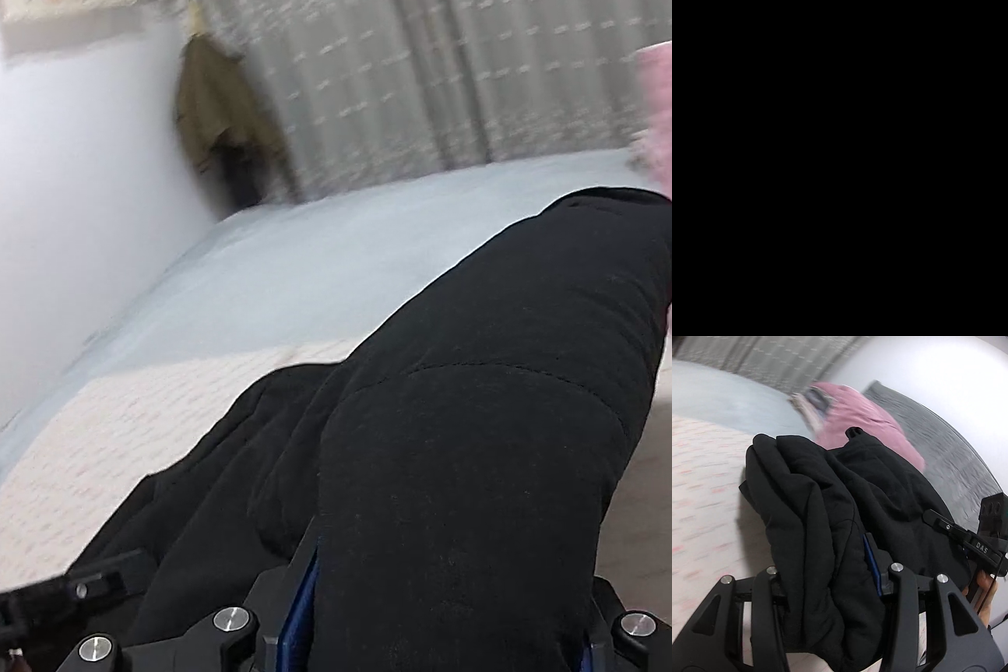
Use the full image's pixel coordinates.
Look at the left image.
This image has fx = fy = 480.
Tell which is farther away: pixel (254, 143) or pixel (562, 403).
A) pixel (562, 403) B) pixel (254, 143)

B

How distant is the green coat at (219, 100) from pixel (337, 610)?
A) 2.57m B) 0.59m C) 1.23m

A

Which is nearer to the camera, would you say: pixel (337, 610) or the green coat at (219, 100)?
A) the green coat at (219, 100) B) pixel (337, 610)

B

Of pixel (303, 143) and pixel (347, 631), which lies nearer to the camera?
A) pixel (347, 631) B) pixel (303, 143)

A

